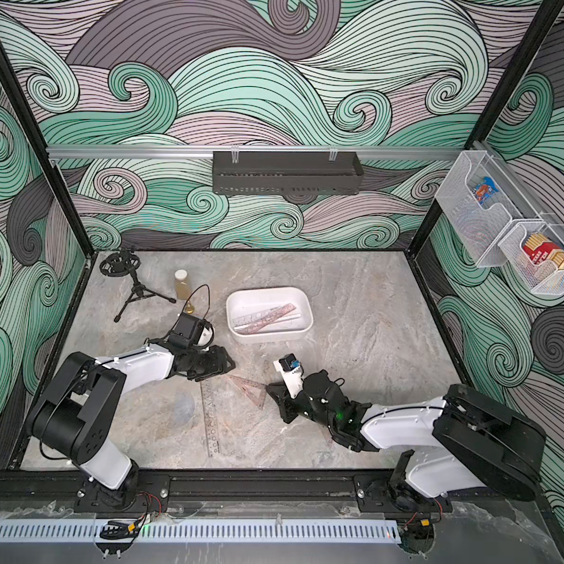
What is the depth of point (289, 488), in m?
0.766
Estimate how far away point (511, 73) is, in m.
0.809
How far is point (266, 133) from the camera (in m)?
0.950
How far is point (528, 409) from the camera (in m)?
0.794
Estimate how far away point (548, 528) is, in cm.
70.6
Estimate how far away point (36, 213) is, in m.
0.964
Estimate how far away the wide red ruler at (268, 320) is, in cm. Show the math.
Edges: (239, 333), (297, 307)
True size ≈ 20.2 cm
Size in pixels = √((297 - 239)² + (333 - 307)²) = 64 px
Focal length ≈ 340 px
Distance from the camera = focal length · true size / size in pixels = 340 · 20.2 / 64 = 107.3 cm
